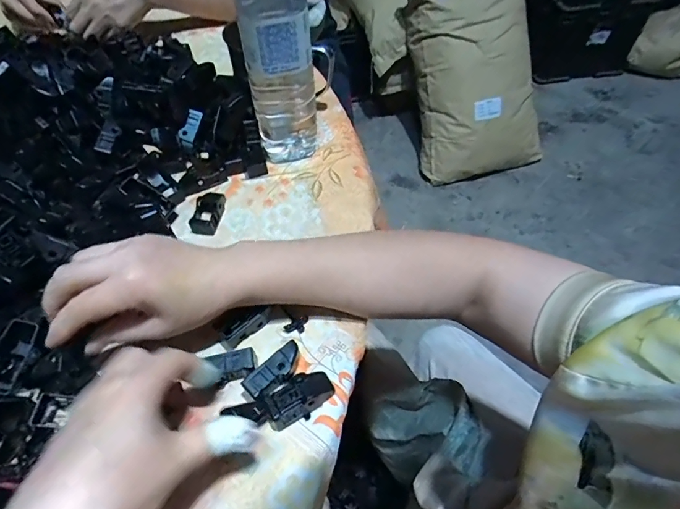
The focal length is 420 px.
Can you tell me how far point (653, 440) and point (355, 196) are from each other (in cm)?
30.1

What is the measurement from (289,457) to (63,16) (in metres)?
0.698

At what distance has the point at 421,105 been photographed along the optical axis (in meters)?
1.541

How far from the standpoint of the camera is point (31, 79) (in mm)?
427

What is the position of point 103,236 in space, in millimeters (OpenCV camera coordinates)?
(-199, -15, 349)

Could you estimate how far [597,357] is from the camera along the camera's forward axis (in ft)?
0.820

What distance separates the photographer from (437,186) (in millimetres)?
1572

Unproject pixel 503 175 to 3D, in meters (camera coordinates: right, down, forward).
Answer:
(0.629, -0.303, 1.598)

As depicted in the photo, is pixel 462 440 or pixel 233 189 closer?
pixel 233 189

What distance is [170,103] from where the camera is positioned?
1.520 ft

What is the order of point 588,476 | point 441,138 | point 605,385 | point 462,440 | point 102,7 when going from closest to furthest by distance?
point 605,385
point 588,476
point 462,440
point 102,7
point 441,138

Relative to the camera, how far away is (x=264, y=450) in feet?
0.953

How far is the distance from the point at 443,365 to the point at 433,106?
1084 mm

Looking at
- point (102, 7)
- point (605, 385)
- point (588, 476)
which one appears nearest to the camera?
point (605, 385)

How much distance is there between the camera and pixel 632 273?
4.681 feet

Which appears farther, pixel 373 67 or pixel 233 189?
pixel 373 67

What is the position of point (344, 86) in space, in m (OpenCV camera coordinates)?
(0.011, -0.444, 1.093)

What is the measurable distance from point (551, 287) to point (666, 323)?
86 mm

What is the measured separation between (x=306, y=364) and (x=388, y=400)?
0.327 metres

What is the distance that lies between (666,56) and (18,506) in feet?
8.476

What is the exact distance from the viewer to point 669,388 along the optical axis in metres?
0.217

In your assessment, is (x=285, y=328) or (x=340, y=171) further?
(x=340, y=171)

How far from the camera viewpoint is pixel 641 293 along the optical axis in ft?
0.850
